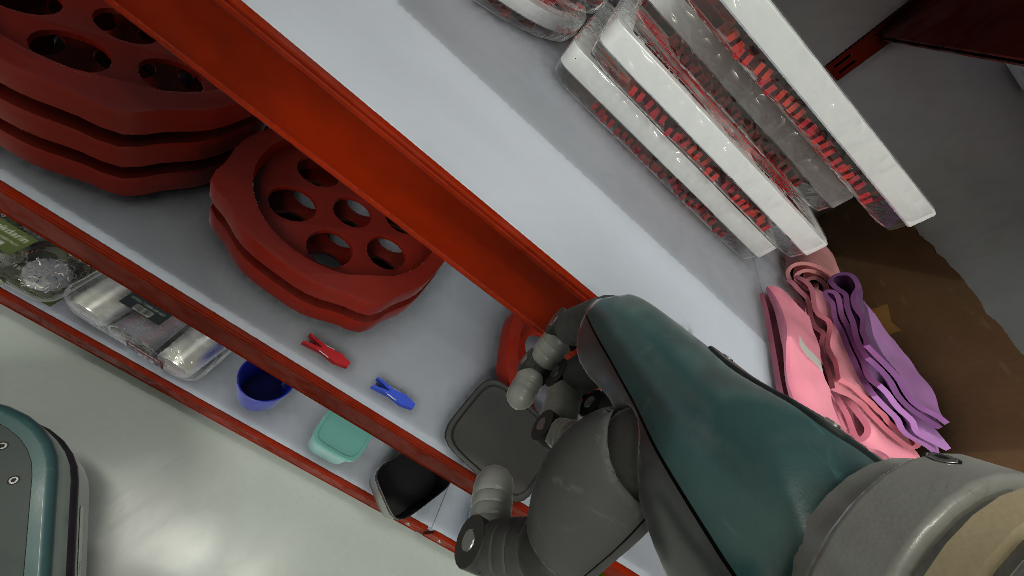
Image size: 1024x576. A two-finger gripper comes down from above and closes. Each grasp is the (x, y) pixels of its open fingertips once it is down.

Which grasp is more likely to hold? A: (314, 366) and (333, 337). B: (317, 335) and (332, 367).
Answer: A

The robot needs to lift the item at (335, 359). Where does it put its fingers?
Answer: [[295, 331], [356, 374]]

